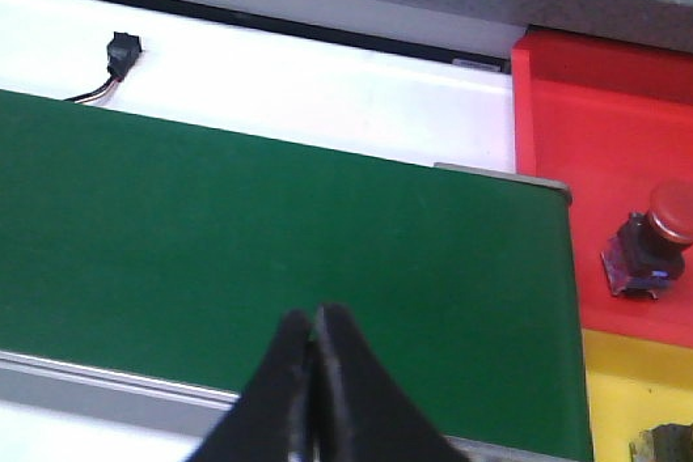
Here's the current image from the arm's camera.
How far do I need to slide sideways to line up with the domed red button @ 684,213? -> right: 20 centimeters
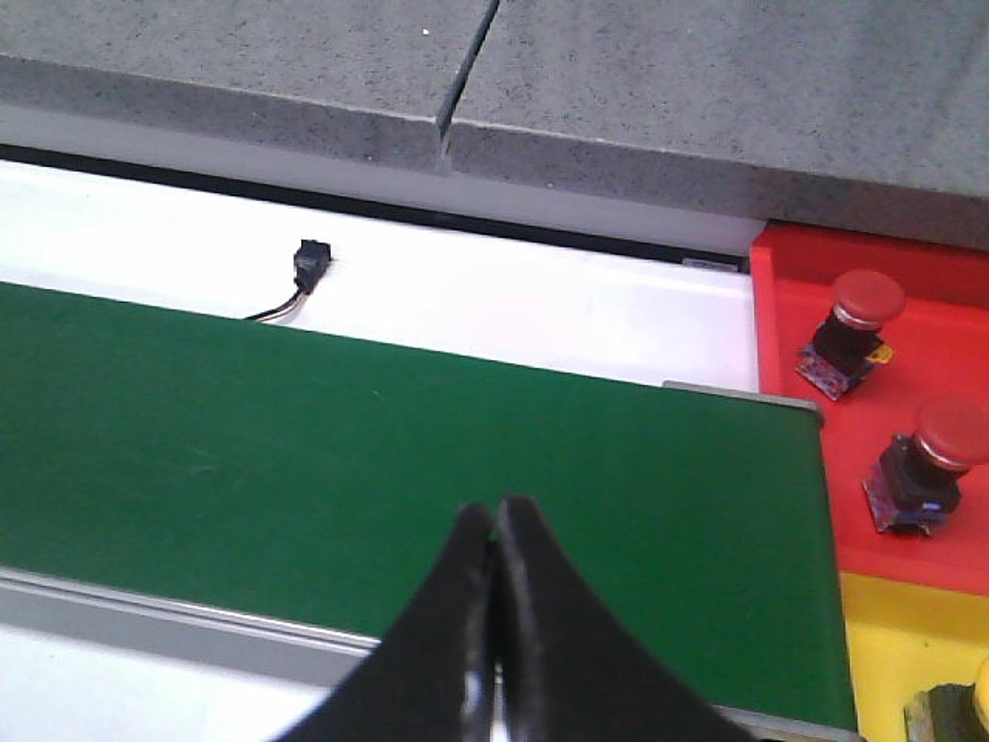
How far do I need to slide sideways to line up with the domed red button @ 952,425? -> right: 21 centimeters
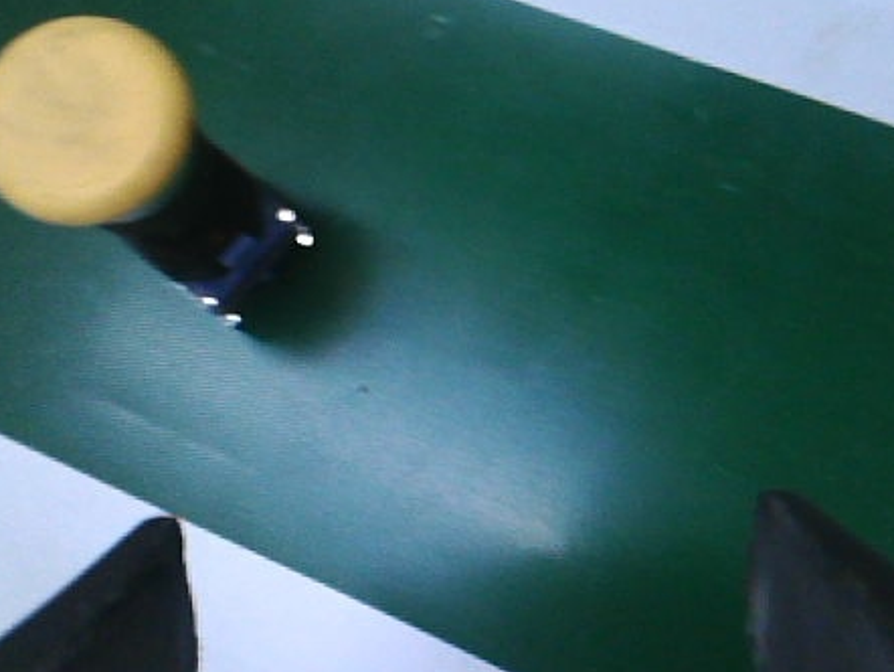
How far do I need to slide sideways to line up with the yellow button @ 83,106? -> left: 6 centimeters
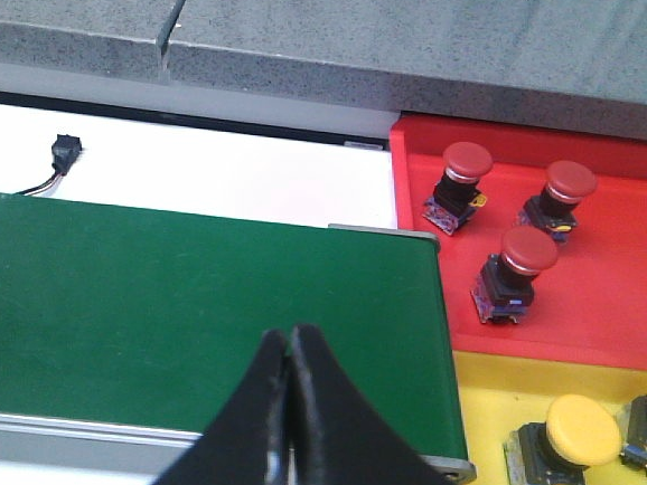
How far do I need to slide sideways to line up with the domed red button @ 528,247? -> right: 16 centimeters
